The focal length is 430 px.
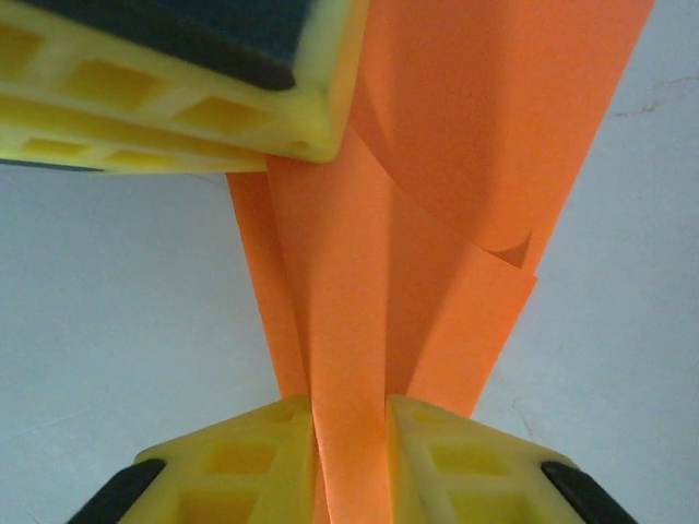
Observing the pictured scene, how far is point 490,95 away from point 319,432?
95 millimetres

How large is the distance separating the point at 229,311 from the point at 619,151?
4.60 inches

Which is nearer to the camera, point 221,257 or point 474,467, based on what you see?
point 474,467

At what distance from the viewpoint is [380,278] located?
92 mm

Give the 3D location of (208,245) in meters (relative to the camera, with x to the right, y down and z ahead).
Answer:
(-0.036, -0.004, 0.112)

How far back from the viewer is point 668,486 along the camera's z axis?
105mm

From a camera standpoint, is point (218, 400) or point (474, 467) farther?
point (218, 400)

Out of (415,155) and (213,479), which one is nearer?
(213,479)

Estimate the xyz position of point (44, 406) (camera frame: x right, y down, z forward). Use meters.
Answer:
(-0.073, 0.035, 0.103)

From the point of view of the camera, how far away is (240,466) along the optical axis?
0.242ft

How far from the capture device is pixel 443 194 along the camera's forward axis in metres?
0.112

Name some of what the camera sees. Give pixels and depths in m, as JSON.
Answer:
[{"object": "paper", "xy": [437, 217], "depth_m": 0.110}]

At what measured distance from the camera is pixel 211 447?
0.228ft

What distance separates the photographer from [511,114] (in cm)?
11.5

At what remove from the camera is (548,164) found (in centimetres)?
11.6

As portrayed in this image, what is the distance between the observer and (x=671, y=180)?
12.0 cm

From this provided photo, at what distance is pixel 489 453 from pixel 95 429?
9.0 centimetres

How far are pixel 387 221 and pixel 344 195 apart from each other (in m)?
0.017
